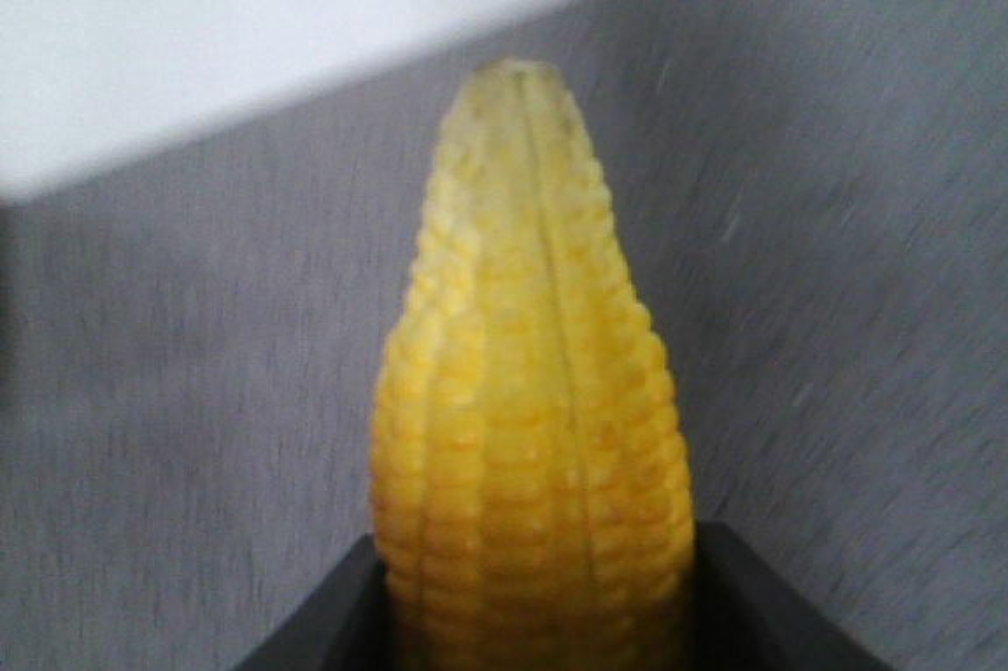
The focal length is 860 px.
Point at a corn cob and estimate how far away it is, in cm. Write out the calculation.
Pixel: (535, 512)
Endpoints: (374, 449), (683, 440)
Apparent size = sqrt((683 - 374)**2 + (449 - 440)**2) = 309 px
Actual size ~ 3.7 cm
Depth = focal length * actual size / apparent size = 860 * 3.7 / 309 = 10.3 cm
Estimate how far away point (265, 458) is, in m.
0.416
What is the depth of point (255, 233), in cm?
45.7
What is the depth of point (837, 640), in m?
0.088
